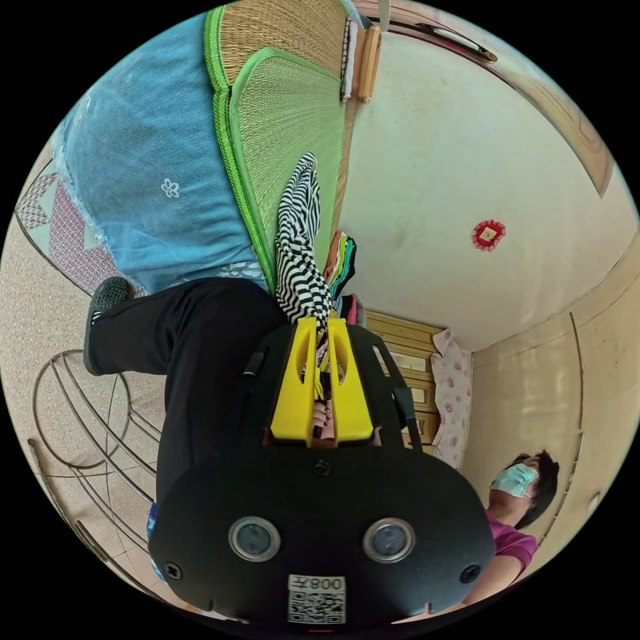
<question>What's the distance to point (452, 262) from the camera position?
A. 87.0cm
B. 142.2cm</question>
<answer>B. 142.2cm</answer>
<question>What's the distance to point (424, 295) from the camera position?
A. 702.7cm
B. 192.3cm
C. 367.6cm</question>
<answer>B. 192.3cm</answer>
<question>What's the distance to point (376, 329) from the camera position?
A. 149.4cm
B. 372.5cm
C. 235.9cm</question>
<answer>C. 235.9cm</answer>
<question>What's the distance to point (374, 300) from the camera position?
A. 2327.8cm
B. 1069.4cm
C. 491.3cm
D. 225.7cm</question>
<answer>D. 225.7cm</answer>
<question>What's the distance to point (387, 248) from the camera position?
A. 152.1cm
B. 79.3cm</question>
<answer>A. 152.1cm</answer>
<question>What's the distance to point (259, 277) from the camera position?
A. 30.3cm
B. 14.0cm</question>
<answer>A. 30.3cm</answer>
